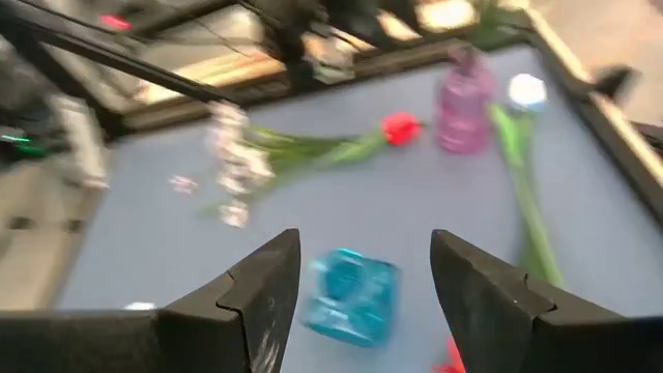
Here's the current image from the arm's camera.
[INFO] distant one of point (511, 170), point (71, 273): point (71, 273)
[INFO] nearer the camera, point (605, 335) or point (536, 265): point (605, 335)
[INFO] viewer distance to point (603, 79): 41 cm
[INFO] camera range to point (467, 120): 39 cm
